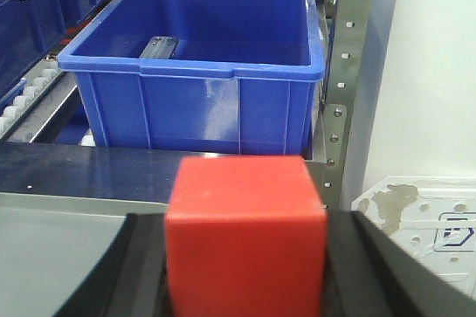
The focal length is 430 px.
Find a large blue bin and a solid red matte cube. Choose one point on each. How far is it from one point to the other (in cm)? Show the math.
Large blue bin: pixel (234, 90), depth ≈ 57.1 cm
Solid red matte cube: pixel (245, 217), depth ≈ 8.3 cm
Difference in the image plane ≈ 6.5 cm
Depth difference = 57.1 - 8.3 = 48.8 cm
Straight-line distance = √(difference in the image plane² + depth difference²) = √(6.5² + 48.8²) = 49.2 cm
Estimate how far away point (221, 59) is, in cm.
93.2
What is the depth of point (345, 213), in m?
0.11
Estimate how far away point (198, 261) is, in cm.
8.7
